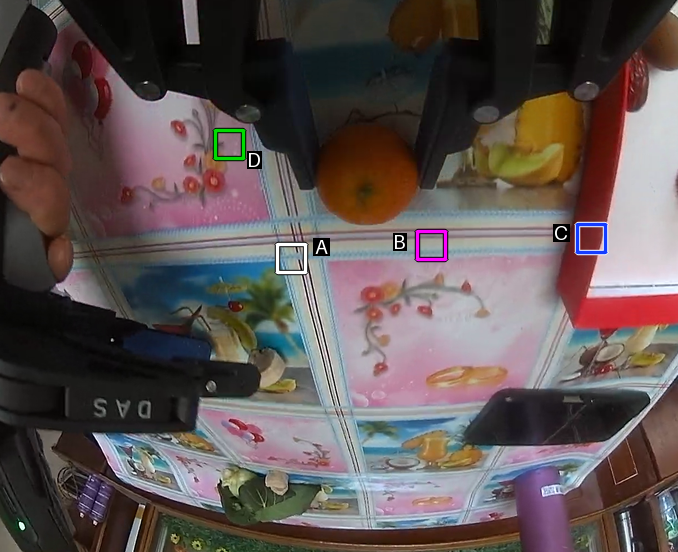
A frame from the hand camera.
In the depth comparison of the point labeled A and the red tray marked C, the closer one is the red tray marked C.
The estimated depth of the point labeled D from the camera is 13.2 cm.
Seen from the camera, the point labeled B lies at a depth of 15.1 cm.
